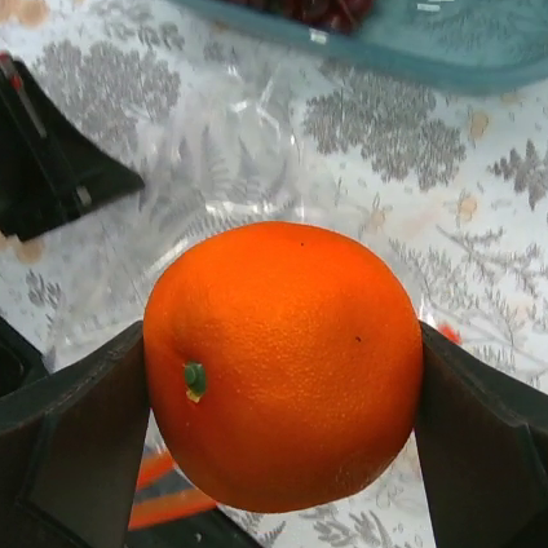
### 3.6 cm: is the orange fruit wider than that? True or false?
true

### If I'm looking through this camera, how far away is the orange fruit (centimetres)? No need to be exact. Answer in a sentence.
Relative to the camera, the orange fruit sits at a depth of 11 cm.

